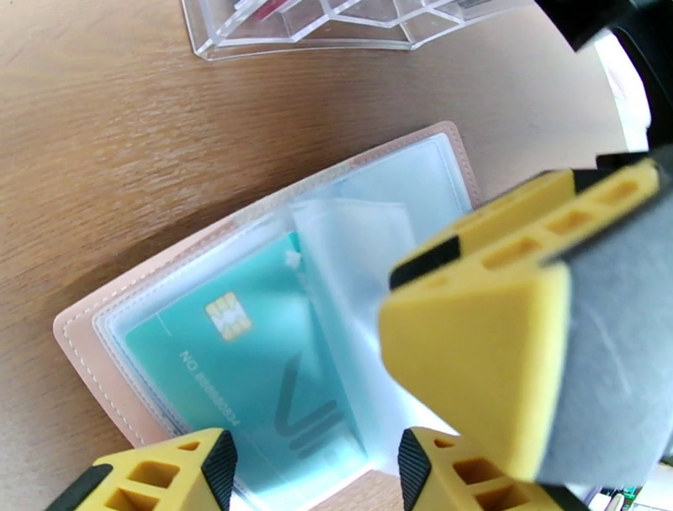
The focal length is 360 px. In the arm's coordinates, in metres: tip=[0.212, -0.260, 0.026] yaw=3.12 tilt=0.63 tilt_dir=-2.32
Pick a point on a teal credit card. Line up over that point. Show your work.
Teal credit card: pixel (244, 361)
Going straight down, the gripper lands at: (304, 417)
Offset right in the image ≈ -0.018 m
Offset up in the image ≈ 0.022 m
Image right, in the arm's axes = (cos(yaw), sin(yaw)) = (cos(3.12), sin(3.12)) = (-1.000, 0.022)
Image up, in the arm's axes = (-sin(yaw), cos(yaw)) = (-0.022, -1.000)
Move = offset right × image right + offset up × image up = -0.018 × (-1.000, 0.022) + 0.022 × (-0.022, -1.000) = (0.018, -0.022) m
Target = tip + move = (0.212, -0.260) + (0.018, -0.022) = (0.230, -0.282) m
Distance to move = √(0.018² + (-0.022)²) = 0.028 m
Lined up before moving (within 0.02 m)? 0.028 ≥ 0.02, so no
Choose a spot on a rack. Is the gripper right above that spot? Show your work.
Rack: pixel (336, 26)
Going straight down, the gripper lands at: (304, 417)
Offset right in the image ≈ 0.014 m
Offset up in the image ≈ 0.137 m
Image right, in the arm's axes = (cos(yaw), sin(yaw)) = (cos(3.12), sin(3.12)) = (-1.000, 0.022)
Image up, in the arm's axes = (-sin(yaw), cos(yaw)) = (-0.022, -1.000)
Move = offset right × image right + offset up × image up = 0.014 × (-1.000, 0.022) + 0.137 × (-0.022, -1.000) = (-0.017, -0.137) m
Target = tip + move = (0.212, -0.260) + (-0.017, -0.137) = (0.195, -0.397) m
Distance to move = √((-0.017)² + (-0.137)²) = 0.138 m
Lined up (within 0.02 m)? 0.138 ≥ 0.02, so no
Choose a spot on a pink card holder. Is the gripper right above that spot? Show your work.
Pink card holder: pixel (92, 323)
Going straight down, the gripper lands at: (304, 417)
Offset right in the image ≈ -0.061 m
Offset up in the image ≈ 0.033 m
Image right, in the arm's axes = (cos(yaw), sin(yaw)) = (cos(3.12), sin(3.12)) = (-1.000, 0.022)
Image up, in the arm's axes = (-sin(yaw), cos(yaw)) = (-0.022, -1.000)
Move = offset right × image right + offset up × image up = -0.061 × (-1.000, 0.022) + 0.033 × (-0.022, -1.000) = (0.060, -0.034) m
Target = tip + move = (0.212, -0.260) + (0.060, -0.034) = (0.272, -0.294) m
Distance to move = √(0.060² + (-0.034)²) = 0.069 m
Lined up (within 0.02 m)? 0.069 ≥ 0.02, so no
